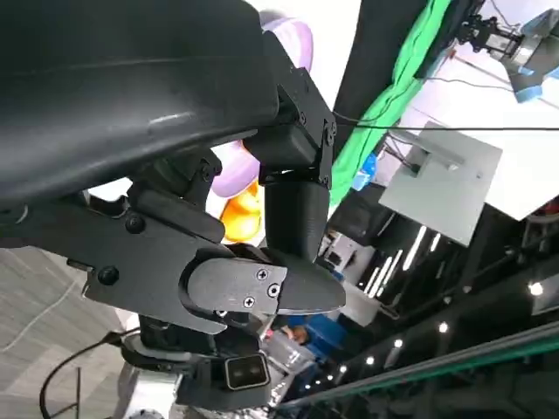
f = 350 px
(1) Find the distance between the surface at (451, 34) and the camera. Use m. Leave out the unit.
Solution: 0.853
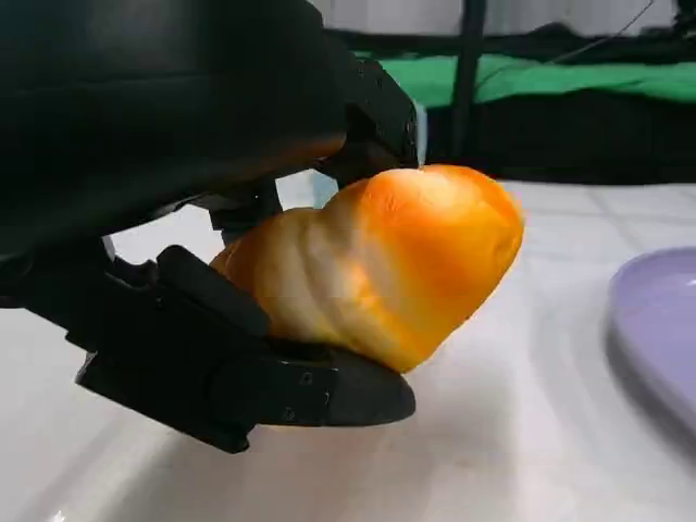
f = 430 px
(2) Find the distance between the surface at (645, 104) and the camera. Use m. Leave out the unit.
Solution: 0.429
